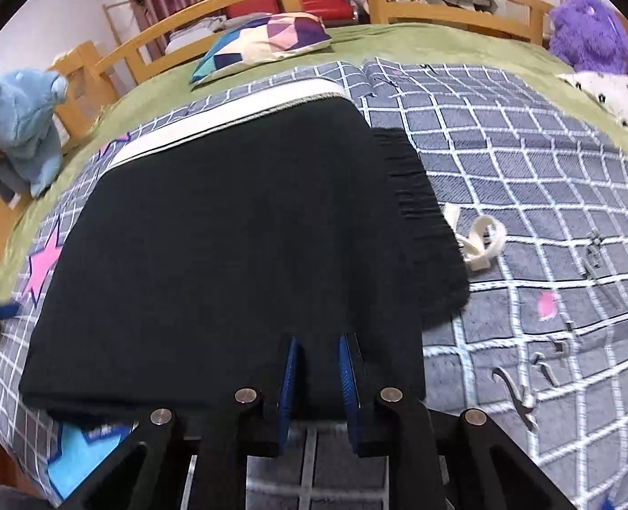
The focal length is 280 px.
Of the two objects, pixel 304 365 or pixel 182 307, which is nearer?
pixel 304 365

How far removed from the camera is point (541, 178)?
0.196m

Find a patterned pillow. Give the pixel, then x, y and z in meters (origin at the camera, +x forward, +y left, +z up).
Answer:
(263, 44), at (0.520, 0.121, 0.508)

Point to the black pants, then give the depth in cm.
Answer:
[232,245], 15.1 cm

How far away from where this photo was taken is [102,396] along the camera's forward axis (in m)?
0.112

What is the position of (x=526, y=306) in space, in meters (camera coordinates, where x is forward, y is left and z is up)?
(0.136, -0.134, -0.030)

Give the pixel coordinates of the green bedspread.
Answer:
[425, 38]

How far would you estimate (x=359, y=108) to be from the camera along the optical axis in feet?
0.974

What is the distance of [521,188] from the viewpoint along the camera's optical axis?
19.5 cm

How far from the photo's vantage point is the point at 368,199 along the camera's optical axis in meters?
0.144

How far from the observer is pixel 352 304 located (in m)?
0.120

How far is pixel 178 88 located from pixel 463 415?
2.859ft

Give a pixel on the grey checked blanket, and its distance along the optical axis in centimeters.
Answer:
(537, 182), 19.5 centimeters

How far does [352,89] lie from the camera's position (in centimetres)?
34.5

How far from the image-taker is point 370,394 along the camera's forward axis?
76 mm

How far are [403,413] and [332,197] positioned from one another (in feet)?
0.371

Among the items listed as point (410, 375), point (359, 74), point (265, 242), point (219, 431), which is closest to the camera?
point (219, 431)

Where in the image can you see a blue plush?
[20,123]

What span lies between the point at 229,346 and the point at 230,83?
1.955 ft

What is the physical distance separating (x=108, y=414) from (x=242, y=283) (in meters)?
0.122

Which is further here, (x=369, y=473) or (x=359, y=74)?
(x=359, y=74)

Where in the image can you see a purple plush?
(587, 33)

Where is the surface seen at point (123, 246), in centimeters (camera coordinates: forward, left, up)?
(16.9, 13.9, 0.8)
